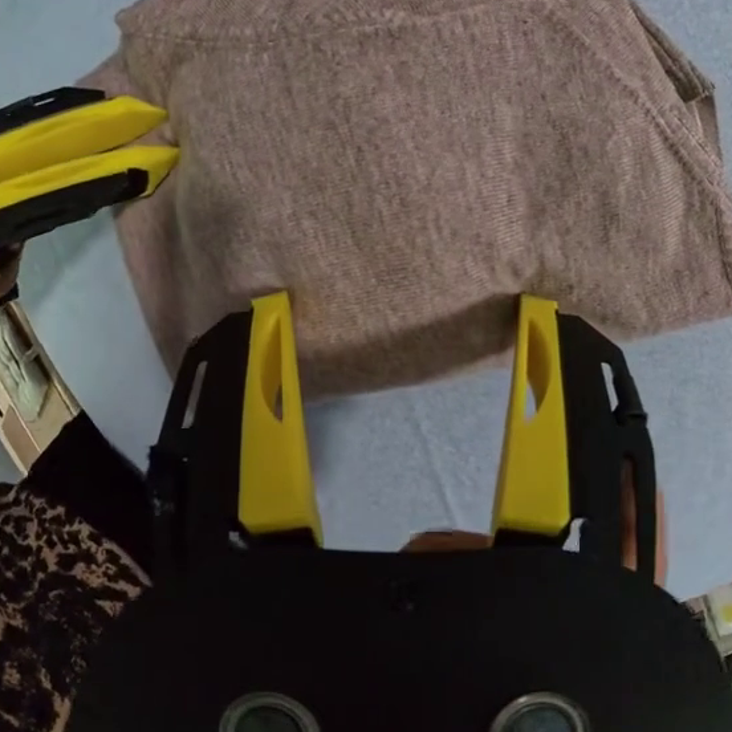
Q1. Tell me the distance from the camera to the point at (691, 491). Answer in a sentence.
A1. The depth of the point at (691, 491) is 22.0 centimetres.

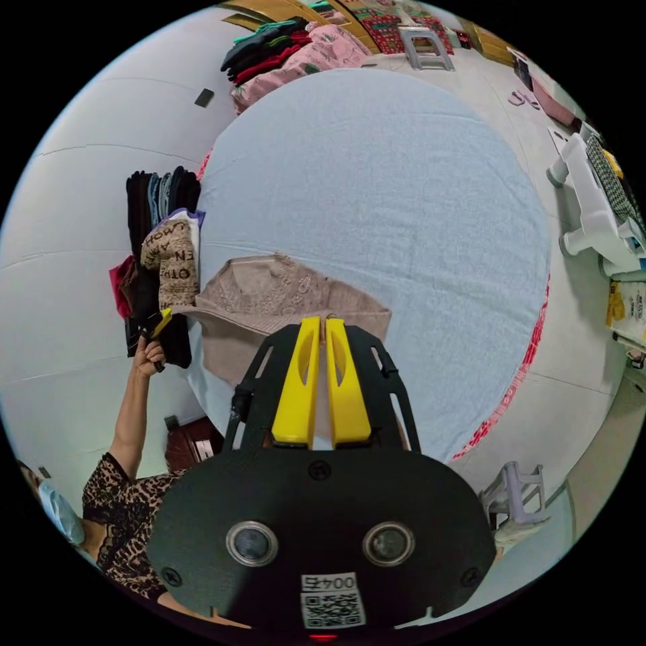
Q2. Tell me the distance from the camera to the point at (190, 459). Answer in a sentence.
A2. The depth of the point at (190, 459) is 80.6 centimetres.

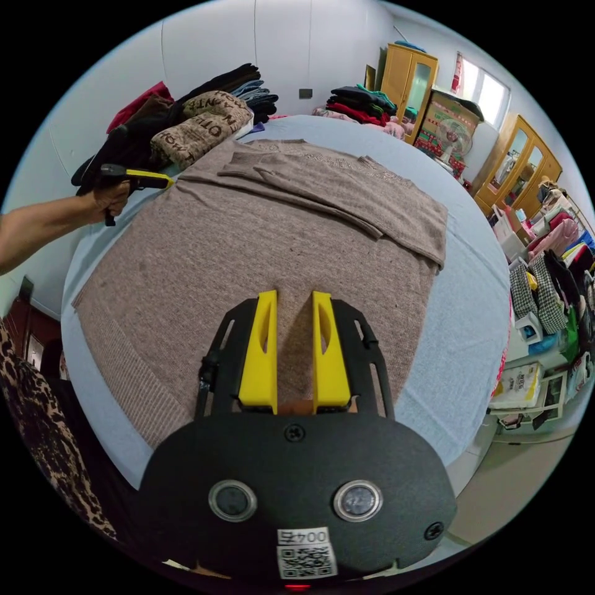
Q3. Tell me the distance from the camera to the point at (294, 285). Answer in a sentence.
A3. The depth of the point at (294, 285) is 16.5 centimetres.

